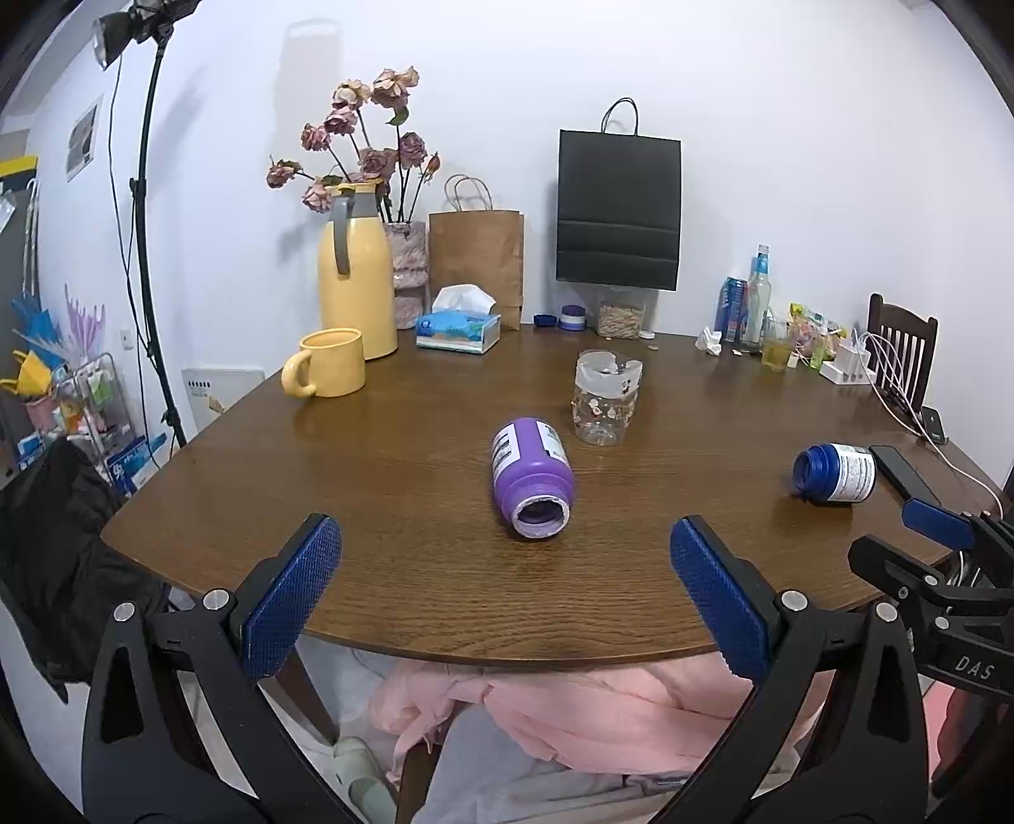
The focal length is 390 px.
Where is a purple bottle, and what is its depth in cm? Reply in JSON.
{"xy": [533, 479], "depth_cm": 27.8}
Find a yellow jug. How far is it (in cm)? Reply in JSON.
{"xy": [353, 255], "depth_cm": 56.6}
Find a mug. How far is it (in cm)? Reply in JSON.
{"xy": [333, 353], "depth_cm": 49.2}
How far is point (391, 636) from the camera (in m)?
0.208
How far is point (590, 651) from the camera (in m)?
0.203
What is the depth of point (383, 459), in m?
0.386
